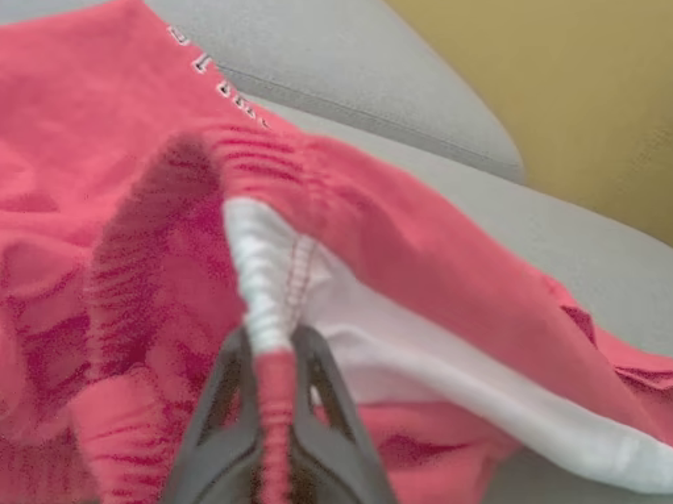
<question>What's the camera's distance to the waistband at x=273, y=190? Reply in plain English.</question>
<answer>The distance from the camera to the waistband at x=273, y=190 is 0.11 metres.</answer>
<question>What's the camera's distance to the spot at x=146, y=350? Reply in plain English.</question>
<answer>The distance from the camera to the spot at x=146, y=350 is 0.13 metres.</answer>
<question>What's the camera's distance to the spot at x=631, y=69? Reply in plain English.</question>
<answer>The distance from the camera to the spot at x=631, y=69 is 0.75 metres.</answer>
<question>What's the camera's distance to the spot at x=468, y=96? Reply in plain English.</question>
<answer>The distance from the camera to the spot at x=468, y=96 is 0.81 metres.</answer>
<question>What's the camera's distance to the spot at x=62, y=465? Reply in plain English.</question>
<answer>The distance from the camera to the spot at x=62, y=465 is 0.13 metres.</answer>
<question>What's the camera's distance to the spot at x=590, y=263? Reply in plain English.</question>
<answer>The distance from the camera to the spot at x=590, y=263 is 0.43 metres.</answer>
